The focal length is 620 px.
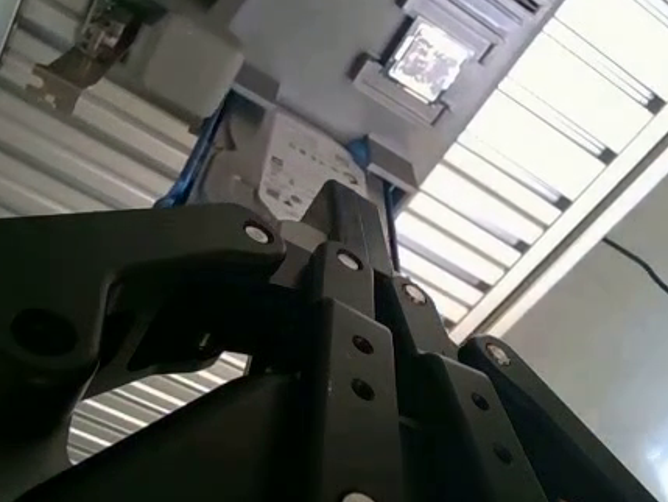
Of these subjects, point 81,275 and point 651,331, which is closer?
point 81,275

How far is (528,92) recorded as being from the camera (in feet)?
1.182

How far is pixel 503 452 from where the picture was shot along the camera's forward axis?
0.084 meters

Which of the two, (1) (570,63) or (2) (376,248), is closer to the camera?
(2) (376,248)

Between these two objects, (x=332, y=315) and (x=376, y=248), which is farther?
(x=376, y=248)

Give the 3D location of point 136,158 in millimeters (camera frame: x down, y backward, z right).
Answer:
(-58, -381, -124)

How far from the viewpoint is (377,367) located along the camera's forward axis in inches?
3.49

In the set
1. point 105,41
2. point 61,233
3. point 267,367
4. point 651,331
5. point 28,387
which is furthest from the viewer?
point 651,331

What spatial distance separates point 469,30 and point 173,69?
0.182 meters

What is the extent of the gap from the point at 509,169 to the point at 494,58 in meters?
0.077

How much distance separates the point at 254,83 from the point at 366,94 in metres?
0.066

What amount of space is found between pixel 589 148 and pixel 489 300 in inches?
4.91

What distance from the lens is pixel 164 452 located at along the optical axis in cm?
6.7

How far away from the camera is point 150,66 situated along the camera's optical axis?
0.206 m

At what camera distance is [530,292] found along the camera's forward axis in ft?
1.435

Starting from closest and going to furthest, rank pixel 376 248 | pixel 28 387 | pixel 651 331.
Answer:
pixel 28 387
pixel 376 248
pixel 651 331

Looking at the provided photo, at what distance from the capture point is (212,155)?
26.9 cm

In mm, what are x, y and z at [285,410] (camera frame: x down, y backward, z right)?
(21, -83, -6)

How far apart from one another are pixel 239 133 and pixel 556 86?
7.50 inches

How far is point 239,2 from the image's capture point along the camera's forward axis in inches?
10.02

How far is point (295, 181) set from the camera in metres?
0.293

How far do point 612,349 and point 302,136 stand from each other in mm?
1053

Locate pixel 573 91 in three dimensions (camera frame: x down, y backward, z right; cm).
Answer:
(-9.4, -36.0, 14.1)
